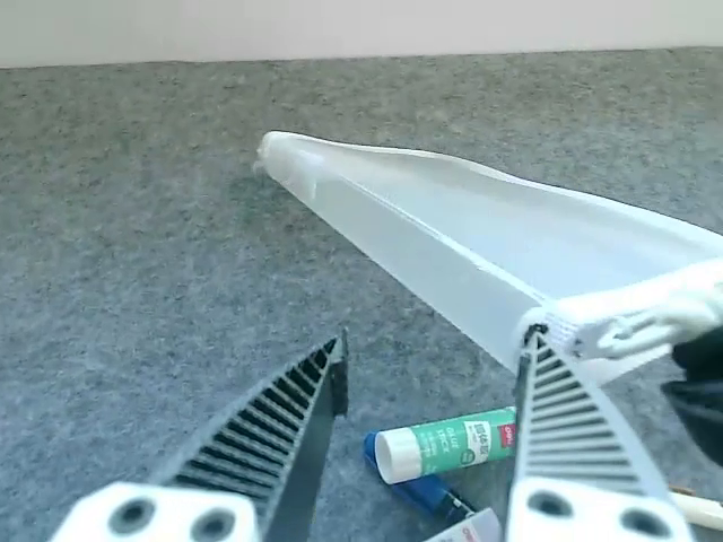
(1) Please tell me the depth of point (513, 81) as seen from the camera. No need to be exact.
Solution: 43 cm
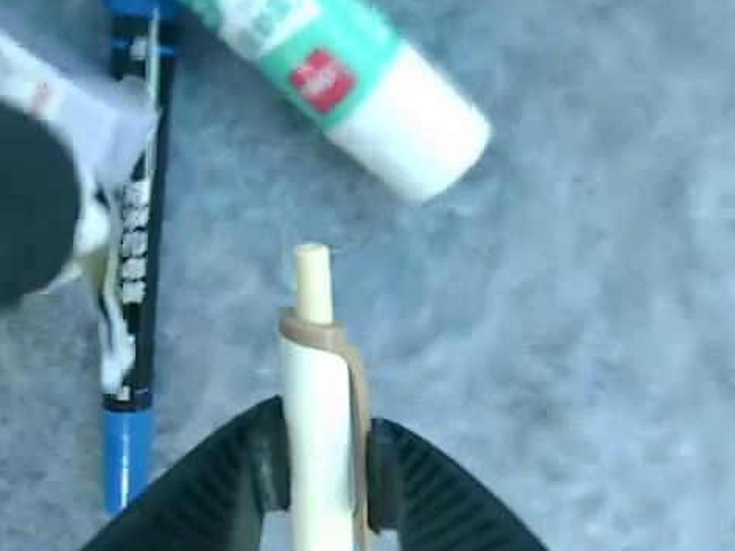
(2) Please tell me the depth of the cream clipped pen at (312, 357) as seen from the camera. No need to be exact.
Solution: 12 cm
